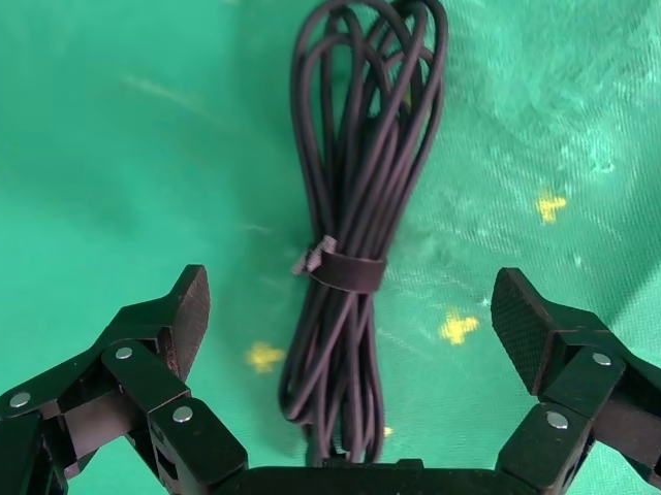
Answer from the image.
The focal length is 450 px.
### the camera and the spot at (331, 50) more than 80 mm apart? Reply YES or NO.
YES

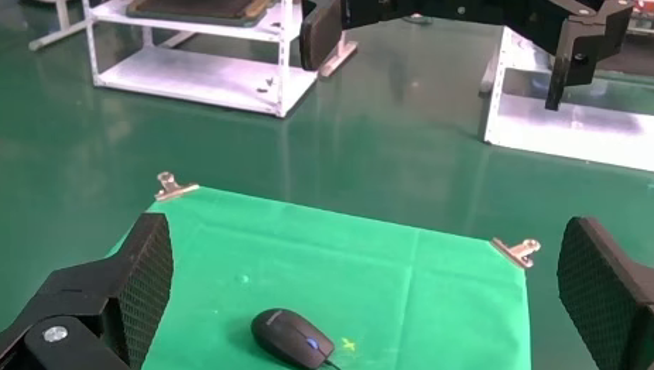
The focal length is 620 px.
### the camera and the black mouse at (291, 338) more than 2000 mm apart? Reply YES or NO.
NO

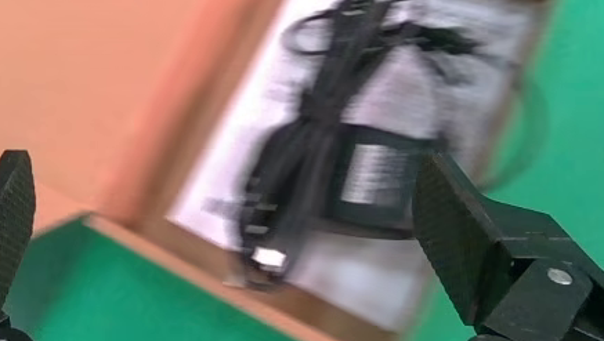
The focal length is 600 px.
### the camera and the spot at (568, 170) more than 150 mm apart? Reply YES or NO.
YES

